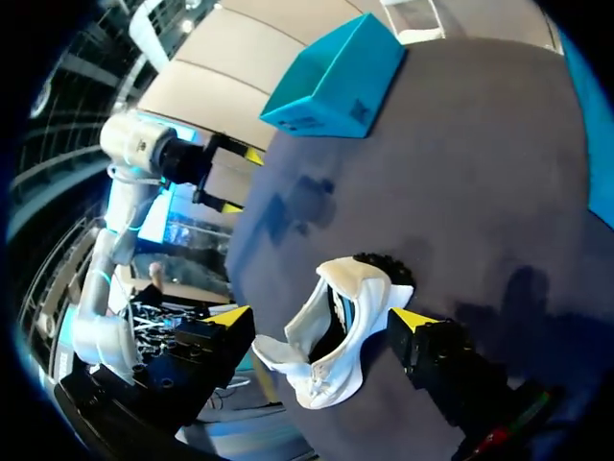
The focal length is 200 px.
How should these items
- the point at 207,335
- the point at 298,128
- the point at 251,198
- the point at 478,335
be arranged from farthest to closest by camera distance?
the point at 251,198, the point at 298,128, the point at 478,335, the point at 207,335

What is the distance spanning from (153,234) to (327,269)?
1.921 metres

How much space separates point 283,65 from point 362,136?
2.112 metres

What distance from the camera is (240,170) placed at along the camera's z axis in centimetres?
175.4

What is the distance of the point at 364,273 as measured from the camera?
0.671ft

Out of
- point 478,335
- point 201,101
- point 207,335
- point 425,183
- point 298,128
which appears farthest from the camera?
point 201,101

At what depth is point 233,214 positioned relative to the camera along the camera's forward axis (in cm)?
208.3

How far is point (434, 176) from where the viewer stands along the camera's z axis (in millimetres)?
245

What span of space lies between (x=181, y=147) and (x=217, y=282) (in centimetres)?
256.2

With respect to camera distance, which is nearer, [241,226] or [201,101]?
[241,226]

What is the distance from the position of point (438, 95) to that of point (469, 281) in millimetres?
305

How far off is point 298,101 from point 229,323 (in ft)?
1.202

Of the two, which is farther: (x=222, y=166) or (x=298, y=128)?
(x=222, y=166)

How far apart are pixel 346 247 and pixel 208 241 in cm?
215.8

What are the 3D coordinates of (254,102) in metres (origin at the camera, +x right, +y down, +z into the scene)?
(-0.664, -1.346, 1.629)

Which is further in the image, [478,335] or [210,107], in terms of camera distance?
[210,107]

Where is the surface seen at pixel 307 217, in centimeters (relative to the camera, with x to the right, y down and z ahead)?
(-3.0, -4.3, 45.7)

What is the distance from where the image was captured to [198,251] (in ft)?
6.656

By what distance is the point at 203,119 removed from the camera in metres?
1.355

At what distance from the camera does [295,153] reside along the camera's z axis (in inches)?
22.86

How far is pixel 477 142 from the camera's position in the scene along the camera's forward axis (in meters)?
0.193

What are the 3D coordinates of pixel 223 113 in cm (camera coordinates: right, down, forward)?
(-90.3, -113.2, 145.9)

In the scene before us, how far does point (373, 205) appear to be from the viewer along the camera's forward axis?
0.321 m
